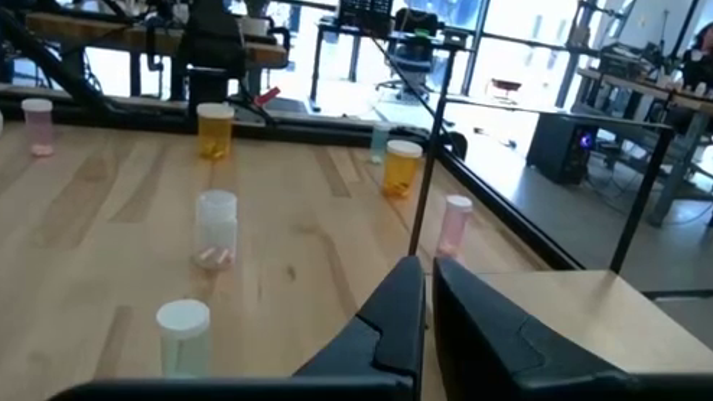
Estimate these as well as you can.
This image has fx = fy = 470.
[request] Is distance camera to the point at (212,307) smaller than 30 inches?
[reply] yes
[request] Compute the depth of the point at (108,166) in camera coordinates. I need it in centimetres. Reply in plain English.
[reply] The point at (108,166) has a depth from the camera of 56.8 centimetres.
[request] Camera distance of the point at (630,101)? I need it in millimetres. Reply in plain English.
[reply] The camera sees the point at (630,101) at a depth of 3495 millimetres.
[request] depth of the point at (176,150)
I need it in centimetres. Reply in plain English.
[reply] Along the camera's viewing axis, the point at (176,150) is 64.4 centimetres out.
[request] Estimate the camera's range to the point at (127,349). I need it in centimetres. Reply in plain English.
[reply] The z-distance from the camera to the point at (127,349) is 31.0 centimetres.
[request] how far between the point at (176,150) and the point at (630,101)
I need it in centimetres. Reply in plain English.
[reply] As the crow flies, the point at (176,150) to the point at (630,101) is 376.9 centimetres.
